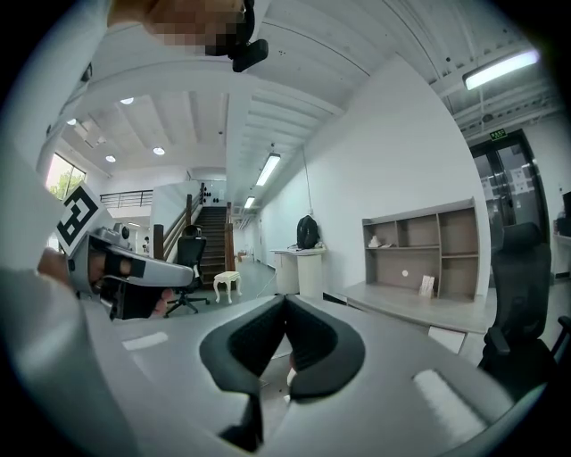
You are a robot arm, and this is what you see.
What depth does the camera see pixel (314, 177) at? In cm, please. -> 204
Tell me how far into the scene pixel (262, 177) sits, measured from the camera. In cm, please. -> 271
distance from camera to pixel (264, 120)? In cm, please. -> 170
i need the depth for pixel (202, 119)
In cm, please. -> 403
